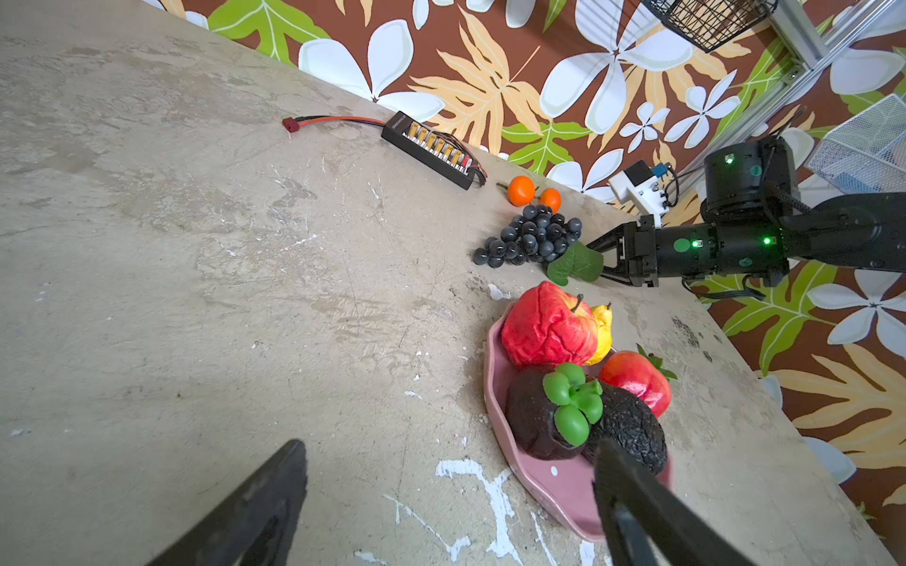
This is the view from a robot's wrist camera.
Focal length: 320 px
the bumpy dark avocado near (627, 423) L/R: Right.
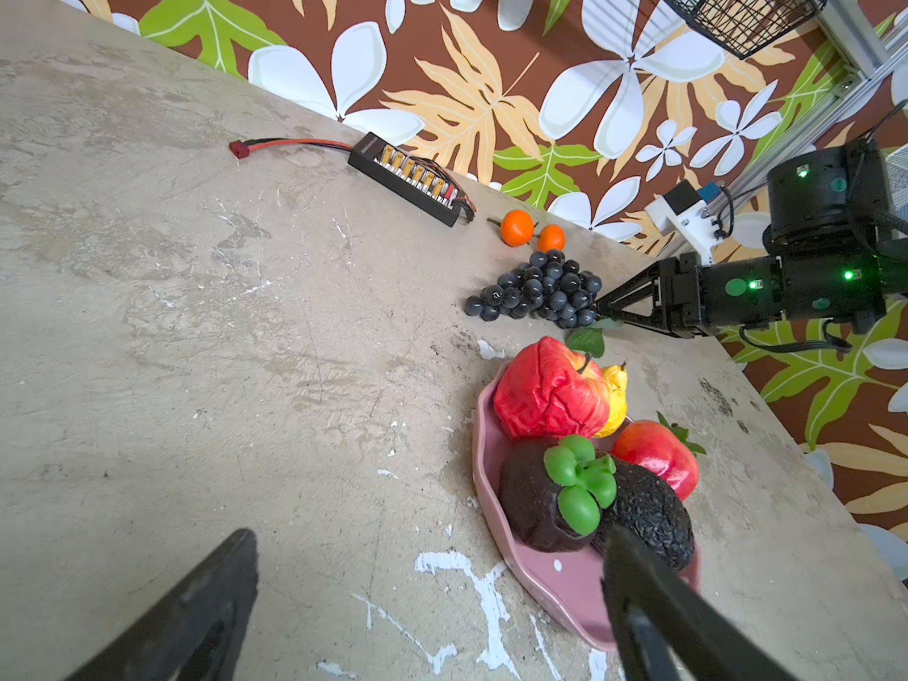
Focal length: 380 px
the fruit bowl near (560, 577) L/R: Right.
